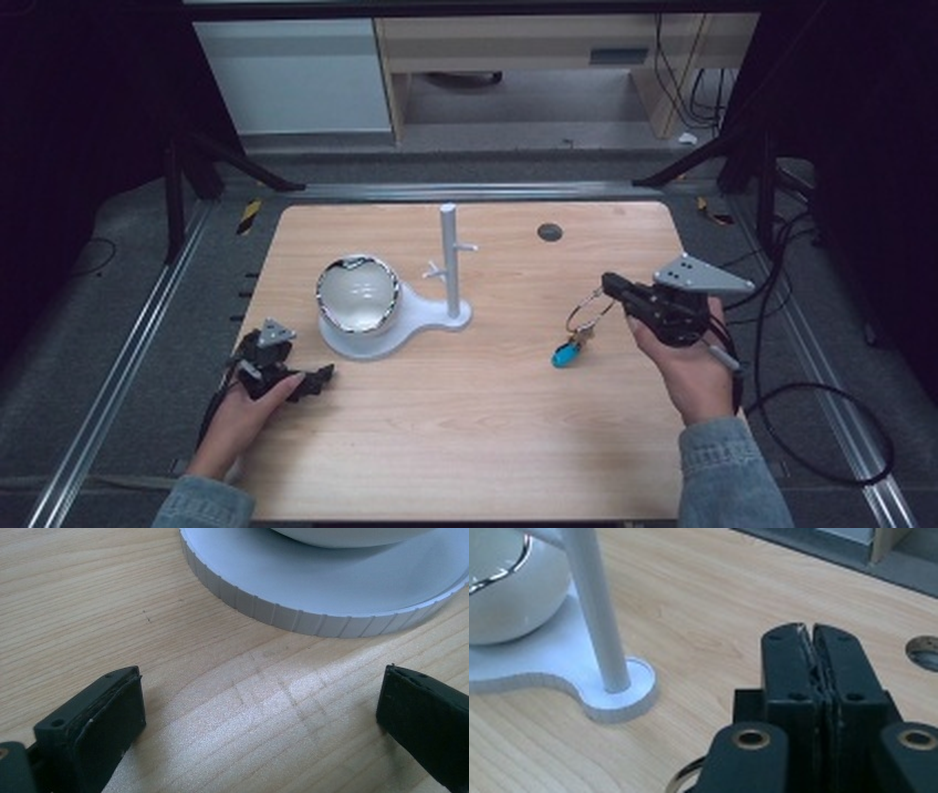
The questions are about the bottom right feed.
Is point (x=742, y=535) less than 32 centimeters away from where the picture was taken? Return a boolean.
=> false
How far is point (x=545, y=584) from point (x=543, y=664)? Use centimeters. Roughly is fine.
=> 7 centimeters
Say how far point (x=541, y=779) is from point (x=904, y=677). Use centimeters. Roughly is fine.
=> 28 centimeters
Am I right that point (x=541, y=779) is closer to the camera than point (x=826, y=533), or not? Return a boolean.
=> true
how far away is point (x=742, y=535) from point (x=766, y=747)
Use centimeters. Roughly is fine.
=> 54 centimeters
Which is further off, point (x=766, y=747) or point (x=545, y=584)?
=> point (x=545, y=584)
i need the depth for point (x=543, y=664)
Use centimeters. Roughly is fine.
=> 40 centimeters
Give the depth of point (x=904, y=677) relative to the camera. Use centimeters. Roughly is fine.
=> 37 centimeters
